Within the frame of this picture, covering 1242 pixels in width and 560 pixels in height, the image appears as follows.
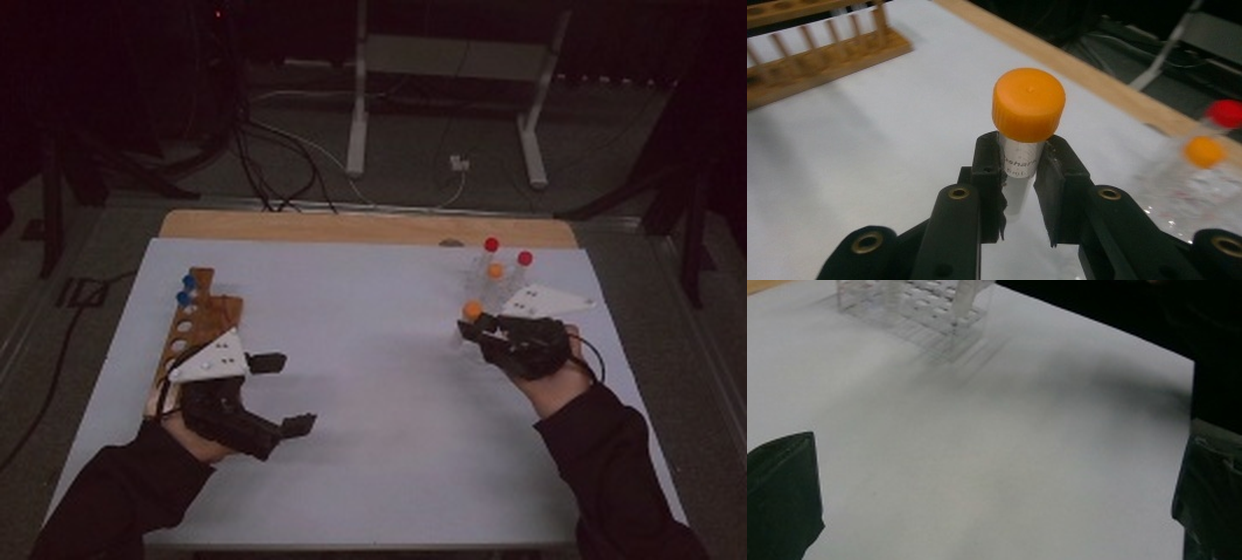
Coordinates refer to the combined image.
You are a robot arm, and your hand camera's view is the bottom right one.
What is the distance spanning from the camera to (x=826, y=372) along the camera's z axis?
0.339 metres

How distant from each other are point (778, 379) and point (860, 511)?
0.528 feet

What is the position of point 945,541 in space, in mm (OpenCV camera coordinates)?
(-32, 81, 240)

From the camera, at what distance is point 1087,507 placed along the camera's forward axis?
0.292 metres

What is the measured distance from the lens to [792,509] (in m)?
0.072

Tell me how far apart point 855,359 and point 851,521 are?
0.616 feet

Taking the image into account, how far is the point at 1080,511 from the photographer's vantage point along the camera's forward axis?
0.943 feet

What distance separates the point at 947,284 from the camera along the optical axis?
0.378 meters

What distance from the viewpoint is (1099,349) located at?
1.626 ft

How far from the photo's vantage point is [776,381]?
0.314 m

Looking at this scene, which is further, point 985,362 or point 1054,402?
point 985,362

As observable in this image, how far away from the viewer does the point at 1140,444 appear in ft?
1.205

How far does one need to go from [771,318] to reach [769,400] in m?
0.138

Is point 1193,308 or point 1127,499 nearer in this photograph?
point 1127,499

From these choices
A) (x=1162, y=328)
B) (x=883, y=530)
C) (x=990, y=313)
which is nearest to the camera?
(x=883, y=530)

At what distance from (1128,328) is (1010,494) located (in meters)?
0.433

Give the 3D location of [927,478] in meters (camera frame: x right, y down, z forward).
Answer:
(-0.051, 0.044, 0.275)
